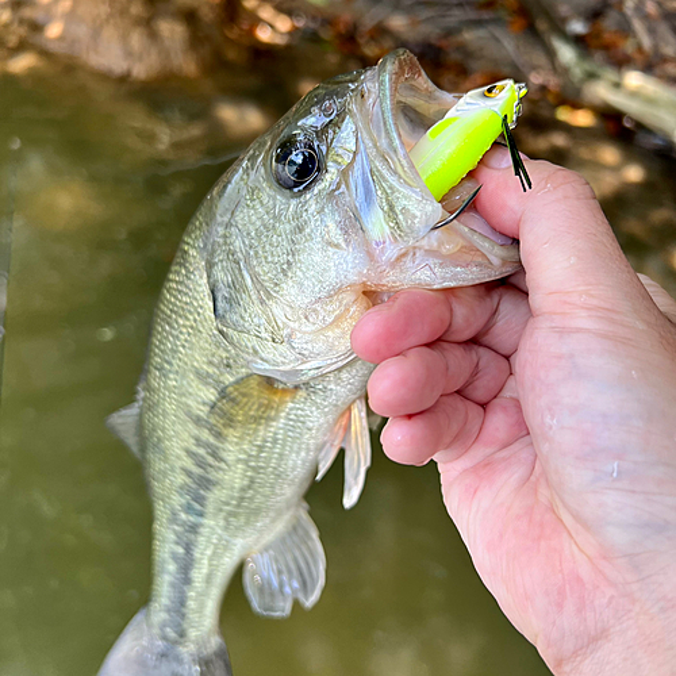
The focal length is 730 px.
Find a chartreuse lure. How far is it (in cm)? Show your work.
Pixel: (469, 137)
Edges: (425, 181), (525, 85)
Size in the image = sqrt((525 - 425)^2 + (181 - 85)^2) = 139 px
Real size: about 3.7 cm
Distance = focal length * real size / size in the image = 730 * 3.7 / 139 = 19.4 cm
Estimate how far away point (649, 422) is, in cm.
19.1
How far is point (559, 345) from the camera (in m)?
0.201
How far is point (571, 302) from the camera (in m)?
0.199
